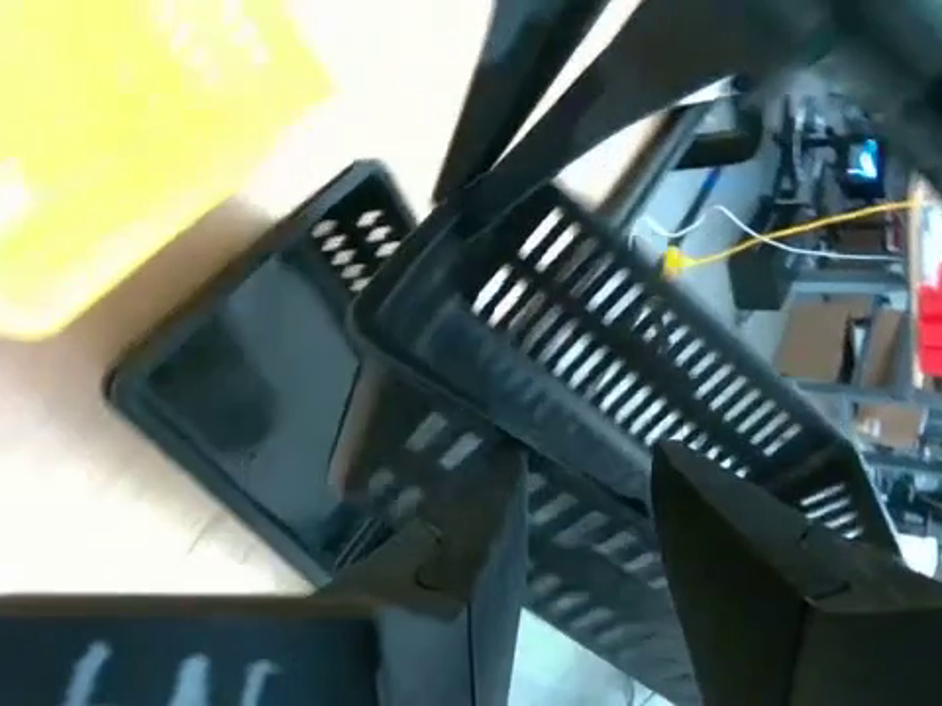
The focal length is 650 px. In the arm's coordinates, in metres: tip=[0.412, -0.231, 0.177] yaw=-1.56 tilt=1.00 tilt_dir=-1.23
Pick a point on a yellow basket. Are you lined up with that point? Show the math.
Yellow basket: at (97, 110)
Where the gripper would land if lowered vertically: (374, 431)
Error right in the picture ≈ -0.004 m
Error up in the picture ≈ 0.087 m
Picture right, in the arm's axes = (cos(yaw), sin(yaw)) = (cos(-1.56), sin(-1.56)) = (0.011, -1.000)
Picture up, in the arm's axes = (-sin(yaw), cos(yaw)) = (1.000, 0.011)
Move = error right × picture right + error up × picture up = -0.004 × (0.011, -1.000) + 0.087 × (1.000, 0.011) = (0.087, 0.005) m
Target = tip + move = (0.412, -0.231) + (0.087, 0.005) = (0.499, -0.226) m
Length of the move = √(0.087² + 0.005²) = 0.087 m
Lined up (within 0.02 m)? 0.087 ≥ 0.02, so no
